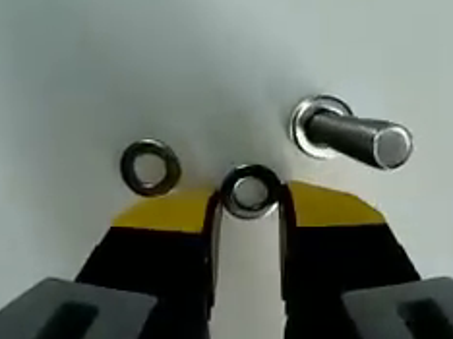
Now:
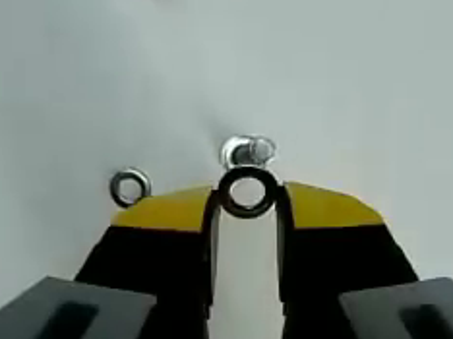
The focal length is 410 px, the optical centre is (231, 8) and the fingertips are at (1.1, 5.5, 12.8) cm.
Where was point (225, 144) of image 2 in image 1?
[295, 106]
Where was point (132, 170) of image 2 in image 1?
[152, 140]
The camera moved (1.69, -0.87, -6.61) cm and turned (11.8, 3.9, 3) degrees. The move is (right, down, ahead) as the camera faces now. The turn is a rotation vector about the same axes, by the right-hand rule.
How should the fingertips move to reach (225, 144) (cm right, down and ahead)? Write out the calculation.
Match in image 1: (295, 106)
Lens distortion: small
With the camera's turn undone = (295, 106) rotated by (-11.8, -3.9, -3) degrees = (278, 197)
Parallax in x = 278 − 225 = 53 px
Pixels from centre = 278 − 231 = 47 px
Depth = (focal length × move right − pixels from centre × move ahead) ÷ parallax = (410 × 1.69 − 47 × (-6.61)) ÷ 53 = (692.9 − (-310.67)) ÷ 53 = 1003.57 ÷ 53 = 18.9 cm
Right of the camera ≈ -0.3 cm
Down from the camera ≈ 6.5 cm
Offset = (right, down, depth) − fingertips = (-0.3, 6.5, 18.9) − (1.1, 5.5, 12.8) = (-1.4, 1.0, 6.1) cm
If I closed now, would that point be between the fingertips? no
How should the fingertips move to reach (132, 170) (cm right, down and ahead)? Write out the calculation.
Match in image 1: (152, 140)
Lens distortion: too large to triangulate
Depth by eye ≈ 18.1 cm
Right of the camera ≈ -4.7 cm
Down from the camera ≈ 7.7 cm
Offset = (right, down, depth) − fingertips = (-4.7, 7.7, 18.1) − (1.1, 5.5, 12.8) = (-5.8, 2.2, 5.3) cm
If I closed now, would that point be between the fingertips? no
